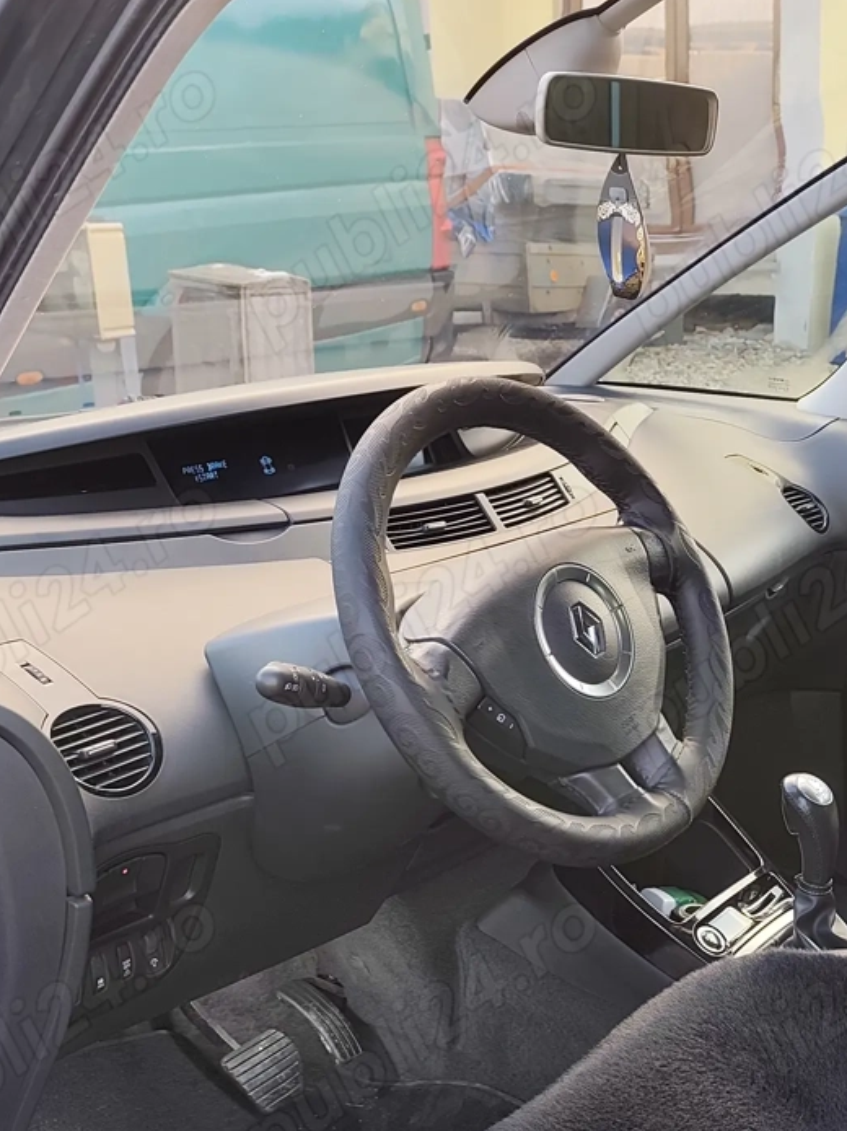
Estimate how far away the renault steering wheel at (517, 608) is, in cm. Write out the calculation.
Edges: (532, 385), (532, 859)
Actual span ~ 36.3 cm
Span in pixels = 859 - 385 = 474 px
Focal length ~ 1440 px
Depth = focal length * actual span / span in pixels = 1440 * 36.3 / 474 = 110.3 cm
